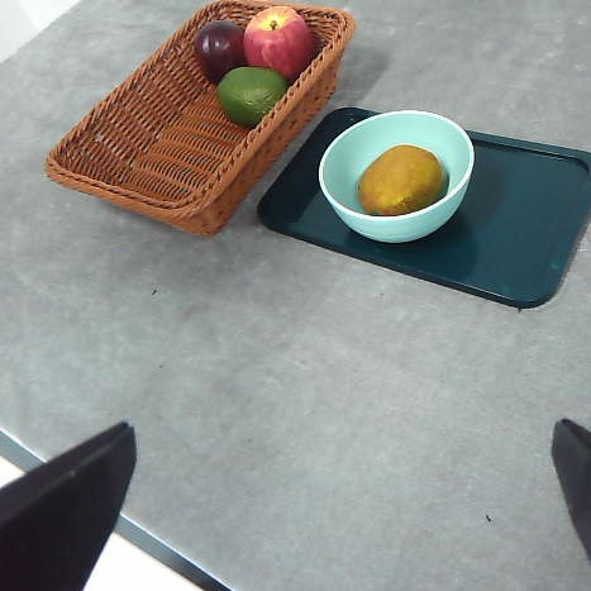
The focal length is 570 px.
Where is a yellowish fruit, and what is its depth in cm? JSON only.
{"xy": [401, 180], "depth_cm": 44.0}
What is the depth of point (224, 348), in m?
0.44
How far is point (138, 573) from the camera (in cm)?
36.1
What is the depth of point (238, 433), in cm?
40.0
